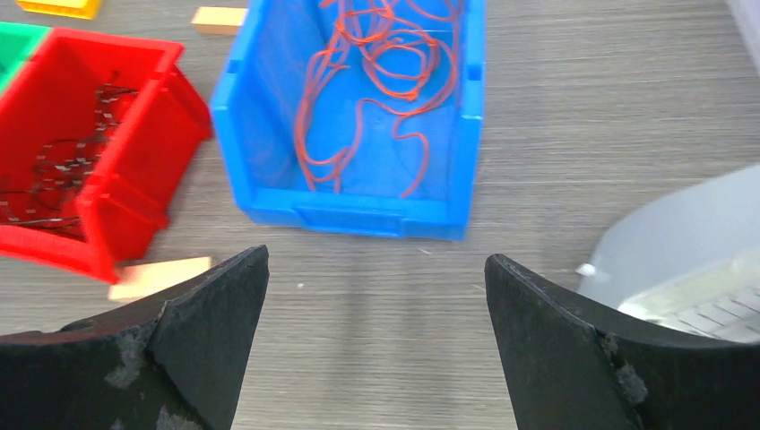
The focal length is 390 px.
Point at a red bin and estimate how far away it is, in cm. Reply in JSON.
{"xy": [117, 205], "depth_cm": 25.9}
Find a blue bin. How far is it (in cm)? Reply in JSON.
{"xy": [286, 30], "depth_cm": 28.4}
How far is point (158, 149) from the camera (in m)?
0.292
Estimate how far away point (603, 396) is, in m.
0.071
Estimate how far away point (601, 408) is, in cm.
7.1
